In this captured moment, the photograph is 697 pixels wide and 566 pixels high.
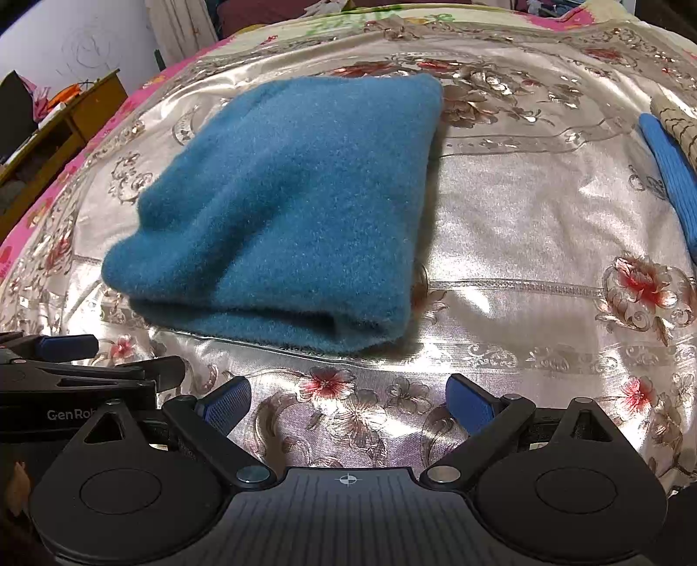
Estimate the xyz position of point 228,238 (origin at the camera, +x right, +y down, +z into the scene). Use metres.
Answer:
(-0.071, -0.036, 0.176)

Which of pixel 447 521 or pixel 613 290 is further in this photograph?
pixel 613 290

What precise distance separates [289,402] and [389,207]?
0.114 m

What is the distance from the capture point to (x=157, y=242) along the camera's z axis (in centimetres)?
19.2

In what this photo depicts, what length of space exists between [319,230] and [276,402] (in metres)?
0.091

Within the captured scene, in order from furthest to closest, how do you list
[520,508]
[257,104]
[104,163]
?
[104,163] > [257,104] > [520,508]

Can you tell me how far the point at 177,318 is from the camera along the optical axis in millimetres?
198

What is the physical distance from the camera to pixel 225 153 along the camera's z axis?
0.211 meters

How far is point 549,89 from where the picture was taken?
1.037 feet

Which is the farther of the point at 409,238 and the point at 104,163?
the point at 104,163

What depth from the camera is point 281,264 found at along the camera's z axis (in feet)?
0.529

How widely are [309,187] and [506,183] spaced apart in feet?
0.552

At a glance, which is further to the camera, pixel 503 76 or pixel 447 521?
pixel 503 76

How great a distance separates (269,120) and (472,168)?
0.560 ft

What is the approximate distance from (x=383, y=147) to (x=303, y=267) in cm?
9.0

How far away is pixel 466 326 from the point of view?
175 millimetres

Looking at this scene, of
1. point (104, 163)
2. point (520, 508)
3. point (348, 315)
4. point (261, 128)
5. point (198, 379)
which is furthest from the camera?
point (104, 163)

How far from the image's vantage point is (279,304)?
16.7 cm

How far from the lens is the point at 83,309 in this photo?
22.8 centimetres

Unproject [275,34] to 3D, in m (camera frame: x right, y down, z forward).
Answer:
(-0.256, -0.908, 0.810)

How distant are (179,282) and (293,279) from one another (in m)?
0.077

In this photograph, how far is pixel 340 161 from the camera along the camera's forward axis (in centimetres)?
16.5

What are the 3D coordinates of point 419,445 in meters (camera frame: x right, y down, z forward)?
(0.031, 0.066, 0.136)
